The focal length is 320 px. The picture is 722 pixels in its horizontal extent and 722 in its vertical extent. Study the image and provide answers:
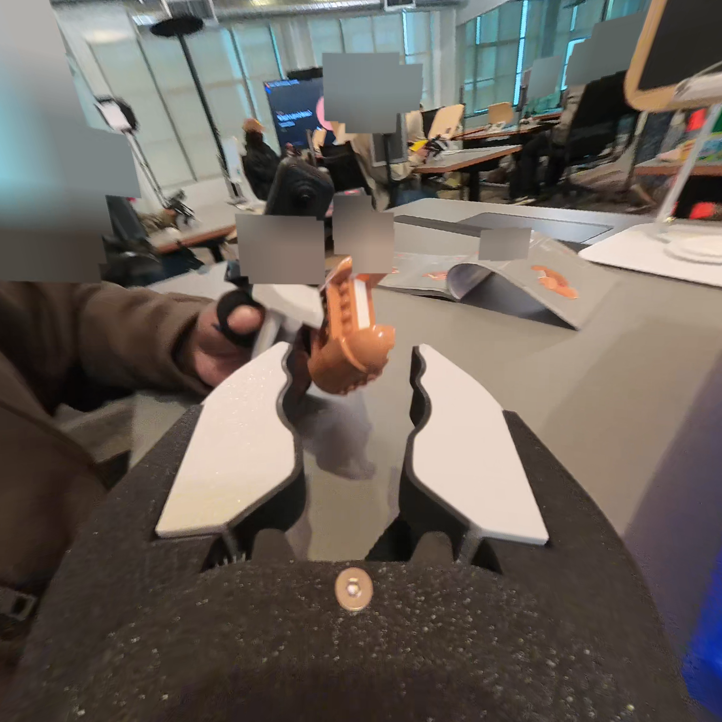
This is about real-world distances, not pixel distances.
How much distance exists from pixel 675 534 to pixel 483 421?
0.16m

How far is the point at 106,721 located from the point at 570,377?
30.1cm

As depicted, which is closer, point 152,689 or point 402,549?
point 152,689

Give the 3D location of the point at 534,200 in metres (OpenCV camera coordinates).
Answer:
(1.982, -1.831, 3.725)

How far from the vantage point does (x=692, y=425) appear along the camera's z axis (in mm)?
209

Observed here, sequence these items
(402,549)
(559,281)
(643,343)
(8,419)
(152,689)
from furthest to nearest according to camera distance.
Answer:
(559,281) → (643,343) → (8,419) → (402,549) → (152,689)

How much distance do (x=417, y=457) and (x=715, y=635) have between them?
107 mm

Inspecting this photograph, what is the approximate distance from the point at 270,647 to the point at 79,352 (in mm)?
393

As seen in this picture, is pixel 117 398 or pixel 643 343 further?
pixel 117 398

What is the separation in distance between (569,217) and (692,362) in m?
0.42

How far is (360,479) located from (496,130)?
5425mm

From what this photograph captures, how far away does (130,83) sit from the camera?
4973 mm

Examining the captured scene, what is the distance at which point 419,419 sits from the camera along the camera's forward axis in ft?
0.34

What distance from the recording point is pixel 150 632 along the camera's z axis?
1.70 inches

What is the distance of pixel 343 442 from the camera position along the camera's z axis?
24.3 cm

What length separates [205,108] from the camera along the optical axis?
2.75 m

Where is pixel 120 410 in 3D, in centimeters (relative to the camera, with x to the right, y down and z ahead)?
(-25.7, 5.4, 33.3)

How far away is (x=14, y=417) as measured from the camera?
0.682 ft

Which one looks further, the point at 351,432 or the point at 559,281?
the point at 559,281

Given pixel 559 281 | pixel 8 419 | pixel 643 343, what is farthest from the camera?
pixel 559 281

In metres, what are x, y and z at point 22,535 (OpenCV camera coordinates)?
(-0.195, 0.101, 0.177)

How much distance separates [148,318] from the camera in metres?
0.30

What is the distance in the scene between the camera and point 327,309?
0.506ft
